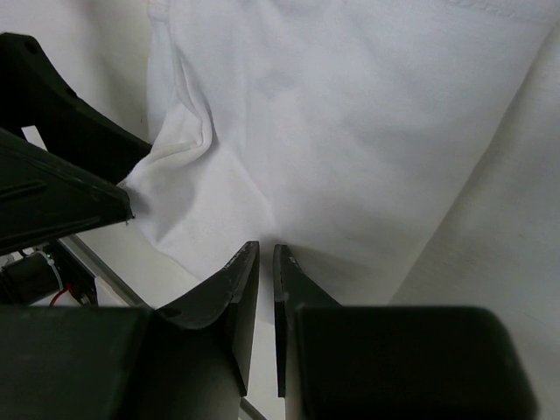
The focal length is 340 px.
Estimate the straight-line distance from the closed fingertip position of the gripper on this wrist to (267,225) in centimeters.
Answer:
1.4

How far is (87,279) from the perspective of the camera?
436 millimetres

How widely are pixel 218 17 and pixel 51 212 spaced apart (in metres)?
0.117

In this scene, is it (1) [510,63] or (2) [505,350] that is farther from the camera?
(1) [510,63]

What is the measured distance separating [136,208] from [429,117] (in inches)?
5.58

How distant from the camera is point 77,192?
160 millimetres

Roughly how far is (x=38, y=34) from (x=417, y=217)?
0.352m

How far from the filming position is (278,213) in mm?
152

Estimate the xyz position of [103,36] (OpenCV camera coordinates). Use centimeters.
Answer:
(-12.5, -12.6, 23.9)

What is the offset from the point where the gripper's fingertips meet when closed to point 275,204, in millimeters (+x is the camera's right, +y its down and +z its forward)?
(4, -21, 2)

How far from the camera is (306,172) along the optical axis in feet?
0.451

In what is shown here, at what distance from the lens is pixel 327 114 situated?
125 millimetres

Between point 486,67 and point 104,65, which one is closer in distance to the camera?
point 486,67

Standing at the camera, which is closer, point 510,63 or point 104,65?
point 510,63

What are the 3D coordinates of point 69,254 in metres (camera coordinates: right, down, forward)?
(-0.279, 0.052, 0.450)

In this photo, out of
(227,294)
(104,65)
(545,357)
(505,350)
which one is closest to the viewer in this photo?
(505,350)

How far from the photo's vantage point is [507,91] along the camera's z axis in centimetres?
10.6

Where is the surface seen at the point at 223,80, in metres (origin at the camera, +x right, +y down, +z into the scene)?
(-0.023, -0.056, 0.141)

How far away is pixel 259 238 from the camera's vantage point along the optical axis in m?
0.161

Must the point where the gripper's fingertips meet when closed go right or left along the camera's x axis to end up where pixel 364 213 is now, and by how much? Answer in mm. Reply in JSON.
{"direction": "right", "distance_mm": 39}

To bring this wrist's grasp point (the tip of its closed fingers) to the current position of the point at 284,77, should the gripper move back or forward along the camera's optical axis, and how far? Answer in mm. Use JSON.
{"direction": "back", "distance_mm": 22}

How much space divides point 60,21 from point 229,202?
234mm

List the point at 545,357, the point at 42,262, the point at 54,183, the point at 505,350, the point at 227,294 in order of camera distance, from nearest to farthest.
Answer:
1. the point at 505,350
2. the point at 227,294
3. the point at 545,357
4. the point at 54,183
5. the point at 42,262

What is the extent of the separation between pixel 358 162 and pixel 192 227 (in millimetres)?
92

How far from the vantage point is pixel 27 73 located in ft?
0.595

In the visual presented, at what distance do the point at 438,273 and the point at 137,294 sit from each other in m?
0.319

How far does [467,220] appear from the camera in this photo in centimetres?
13.3
